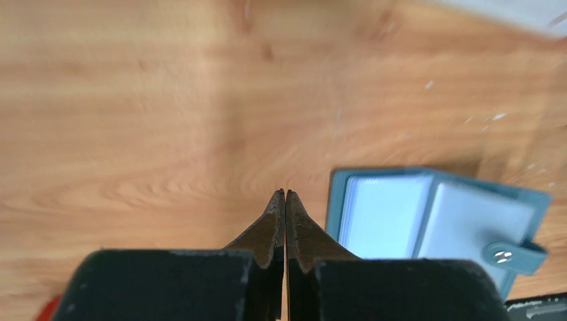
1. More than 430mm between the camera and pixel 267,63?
no
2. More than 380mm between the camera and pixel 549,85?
no
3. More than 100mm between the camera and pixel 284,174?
yes
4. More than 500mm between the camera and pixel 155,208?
no
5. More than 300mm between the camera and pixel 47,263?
no
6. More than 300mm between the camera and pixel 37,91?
no
